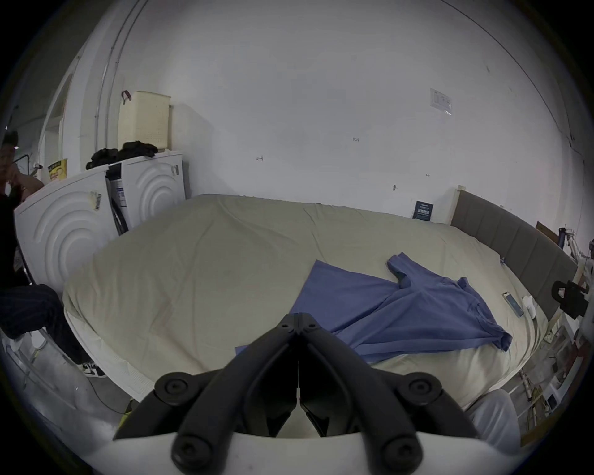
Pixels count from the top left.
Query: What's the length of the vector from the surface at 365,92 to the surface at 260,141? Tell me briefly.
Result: Looks like 81.2 cm.
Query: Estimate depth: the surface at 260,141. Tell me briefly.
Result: The depth is 108.6 cm.
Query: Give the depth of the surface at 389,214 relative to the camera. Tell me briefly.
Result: It's roughly 112.8 cm from the lens.
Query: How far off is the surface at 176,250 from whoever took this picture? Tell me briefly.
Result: The surface at 176,250 sits about 50.8 cm away.
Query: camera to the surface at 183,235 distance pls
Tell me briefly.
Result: Maybe 59.7 cm.
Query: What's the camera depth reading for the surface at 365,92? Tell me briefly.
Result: Close to 85.6 cm.
